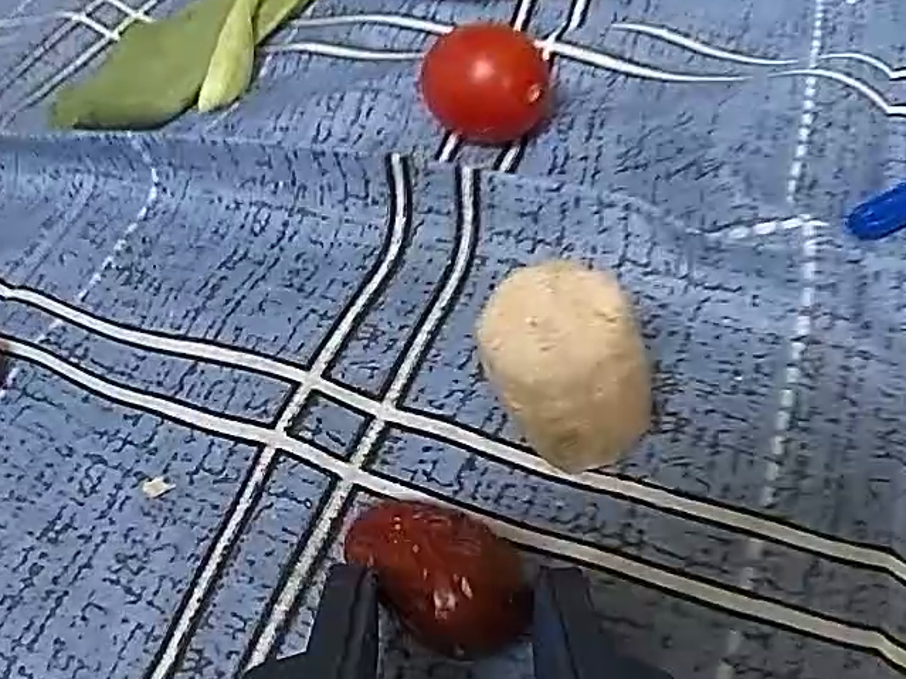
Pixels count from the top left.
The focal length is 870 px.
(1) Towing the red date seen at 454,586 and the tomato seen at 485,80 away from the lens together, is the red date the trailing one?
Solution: yes
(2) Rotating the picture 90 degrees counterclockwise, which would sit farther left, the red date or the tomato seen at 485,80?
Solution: the tomato
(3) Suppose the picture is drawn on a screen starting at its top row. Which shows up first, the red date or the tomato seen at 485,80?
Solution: the tomato
